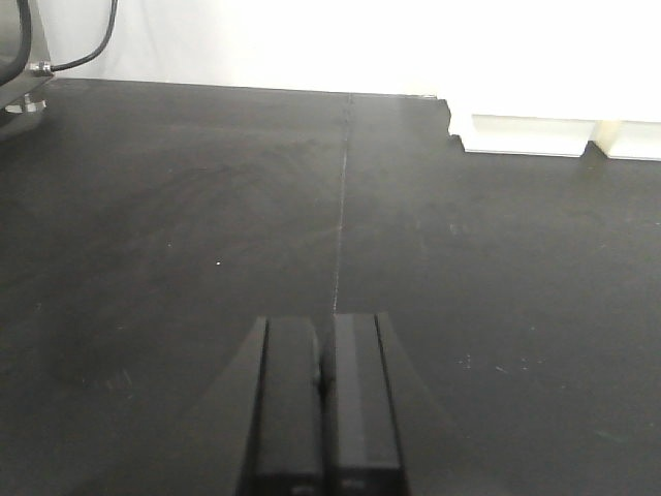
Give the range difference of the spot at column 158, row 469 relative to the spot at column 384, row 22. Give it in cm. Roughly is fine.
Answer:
-66
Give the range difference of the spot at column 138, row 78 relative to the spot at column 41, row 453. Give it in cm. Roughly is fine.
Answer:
53
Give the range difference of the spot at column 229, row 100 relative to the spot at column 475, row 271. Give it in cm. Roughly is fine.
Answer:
33
